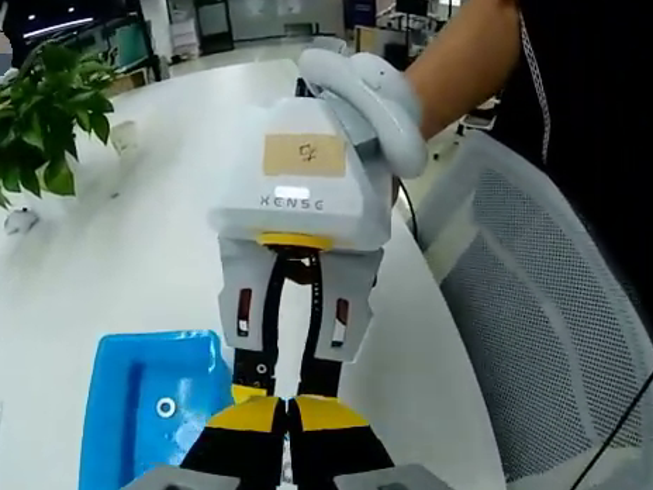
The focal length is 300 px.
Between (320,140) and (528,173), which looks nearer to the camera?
(320,140)

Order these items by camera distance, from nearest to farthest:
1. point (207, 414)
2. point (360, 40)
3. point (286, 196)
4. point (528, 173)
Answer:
point (286, 196) < point (207, 414) < point (528, 173) < point (360, 40)

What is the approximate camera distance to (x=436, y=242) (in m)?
0.392

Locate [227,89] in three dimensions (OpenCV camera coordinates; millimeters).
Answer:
(-341, -577, 938)

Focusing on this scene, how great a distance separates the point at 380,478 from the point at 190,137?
2.391 feet

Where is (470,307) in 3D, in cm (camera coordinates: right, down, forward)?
(18.8, 7.6, 34.5)

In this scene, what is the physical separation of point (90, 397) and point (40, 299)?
0.263 metres

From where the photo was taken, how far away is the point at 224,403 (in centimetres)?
21.2

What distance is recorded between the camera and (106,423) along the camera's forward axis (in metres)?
0.168

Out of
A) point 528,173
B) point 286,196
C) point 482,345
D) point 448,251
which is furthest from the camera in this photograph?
point 448,251

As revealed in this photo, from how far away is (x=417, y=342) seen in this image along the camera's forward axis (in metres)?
0.277

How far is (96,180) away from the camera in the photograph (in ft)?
1.656

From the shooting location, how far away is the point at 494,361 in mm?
289

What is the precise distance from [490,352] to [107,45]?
7258mm

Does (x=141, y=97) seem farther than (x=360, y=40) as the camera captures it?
No

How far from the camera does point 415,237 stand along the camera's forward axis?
15.43 inches

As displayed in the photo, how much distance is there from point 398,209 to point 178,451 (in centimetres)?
40.3

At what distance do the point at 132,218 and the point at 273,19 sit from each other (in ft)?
20.689

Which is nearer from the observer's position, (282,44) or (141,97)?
(141,97)

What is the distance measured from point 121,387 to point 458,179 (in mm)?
439

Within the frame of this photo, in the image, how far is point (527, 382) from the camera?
0.241 m

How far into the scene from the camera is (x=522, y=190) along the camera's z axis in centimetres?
27.1

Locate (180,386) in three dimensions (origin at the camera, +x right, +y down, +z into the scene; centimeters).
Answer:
(-13.3, 13.3, 23.1)
